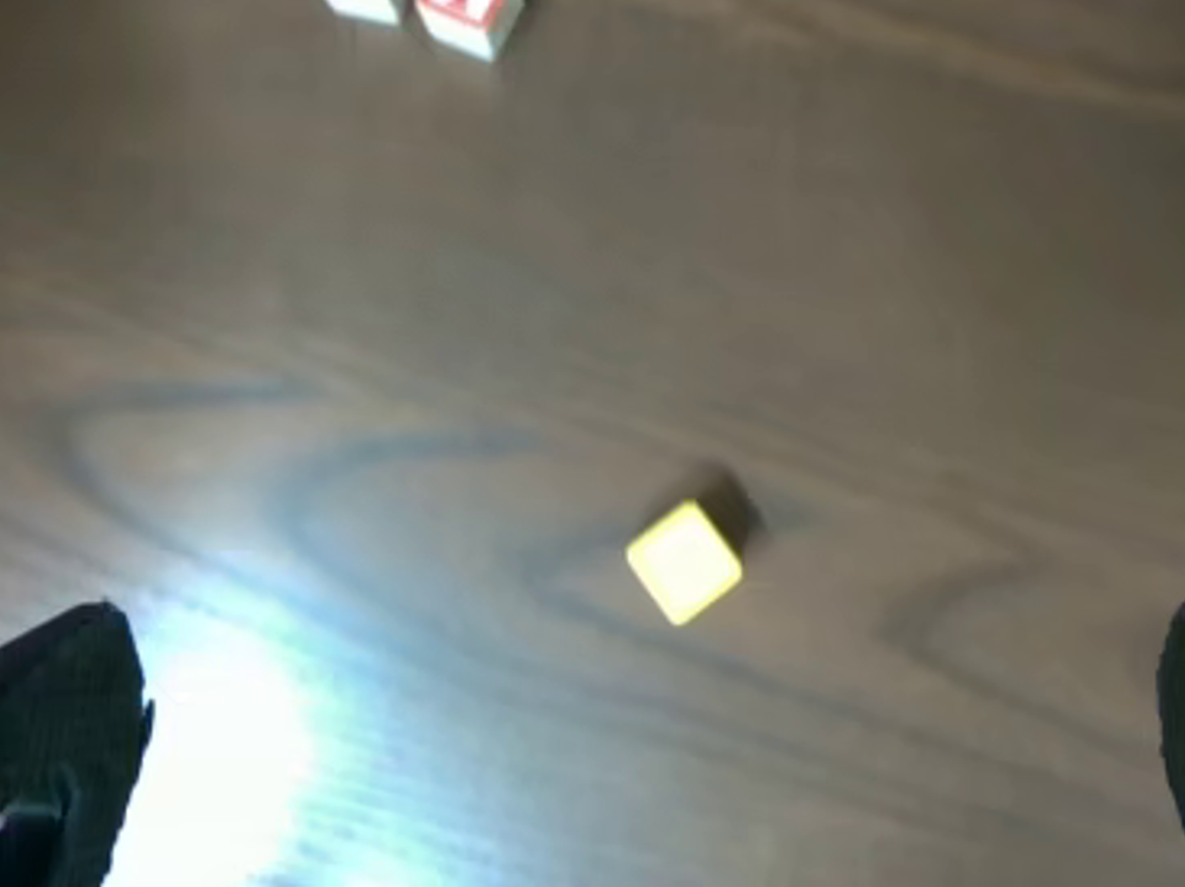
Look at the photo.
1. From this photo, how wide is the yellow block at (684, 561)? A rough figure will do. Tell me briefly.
I'd put it at 3 centimeters.
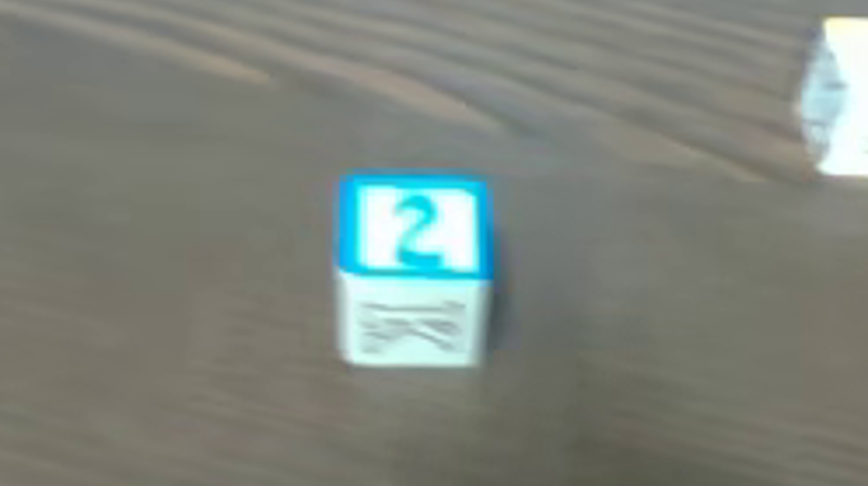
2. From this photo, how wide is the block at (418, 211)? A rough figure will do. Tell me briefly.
I'd put it at 3 centimeters.
